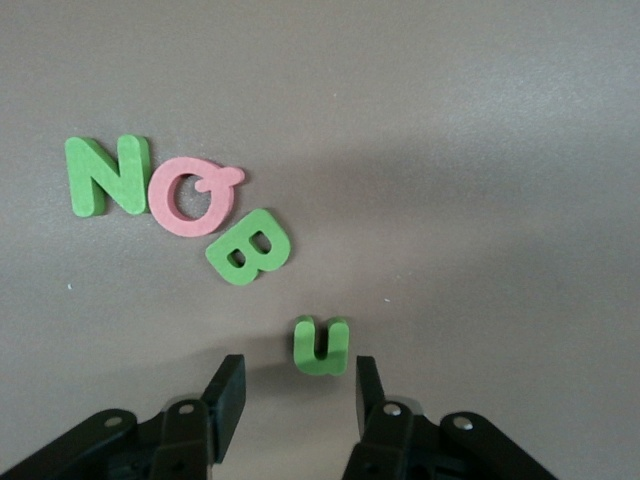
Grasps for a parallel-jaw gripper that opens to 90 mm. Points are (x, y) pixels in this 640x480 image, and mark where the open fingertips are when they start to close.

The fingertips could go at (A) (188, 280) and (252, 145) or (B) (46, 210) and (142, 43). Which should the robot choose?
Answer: A

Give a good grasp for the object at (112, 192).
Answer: [[161, 252], [213, 131]]

